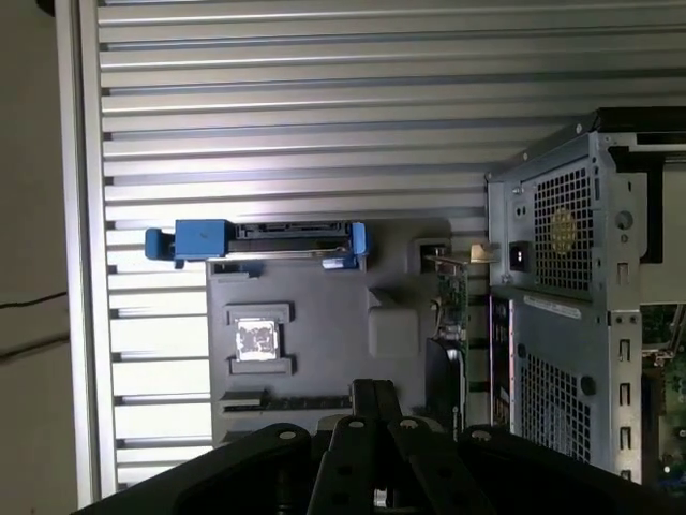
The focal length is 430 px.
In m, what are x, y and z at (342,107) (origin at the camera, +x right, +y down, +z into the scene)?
(-0.001, -0.138, 0.376)

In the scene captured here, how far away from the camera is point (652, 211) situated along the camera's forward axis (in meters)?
0.211

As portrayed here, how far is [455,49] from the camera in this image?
37.6 centimetres

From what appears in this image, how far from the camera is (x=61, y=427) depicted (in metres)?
1.188

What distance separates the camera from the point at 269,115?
376 mm

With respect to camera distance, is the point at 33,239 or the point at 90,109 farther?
the point at 33,239

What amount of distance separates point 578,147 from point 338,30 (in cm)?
24.0

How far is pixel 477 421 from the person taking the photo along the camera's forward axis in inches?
14.97

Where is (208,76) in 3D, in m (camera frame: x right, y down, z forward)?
(-0.121, -0.166, 0.376)

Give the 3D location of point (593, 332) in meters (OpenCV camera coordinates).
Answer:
(0.131, 0.036, 0.220)

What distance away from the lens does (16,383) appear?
1187mm

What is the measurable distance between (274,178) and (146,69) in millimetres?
152

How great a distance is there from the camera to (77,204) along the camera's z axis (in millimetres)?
374

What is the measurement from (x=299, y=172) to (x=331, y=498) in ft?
1.071

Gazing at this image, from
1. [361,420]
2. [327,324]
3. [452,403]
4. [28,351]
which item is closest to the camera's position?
[361,420]

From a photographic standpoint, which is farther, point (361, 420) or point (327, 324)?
point (327, 324)

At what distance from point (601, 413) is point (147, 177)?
0.381 metres

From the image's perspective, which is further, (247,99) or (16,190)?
(16,190)

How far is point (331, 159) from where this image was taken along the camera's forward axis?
377 millimetres

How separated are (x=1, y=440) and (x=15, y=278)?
0.462 m

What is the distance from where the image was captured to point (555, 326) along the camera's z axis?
0.258 meters

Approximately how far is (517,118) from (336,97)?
0.535ft

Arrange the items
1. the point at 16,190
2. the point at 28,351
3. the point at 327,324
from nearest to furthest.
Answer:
the point at 327,324 < the point at 28,351 < the point at 16,190
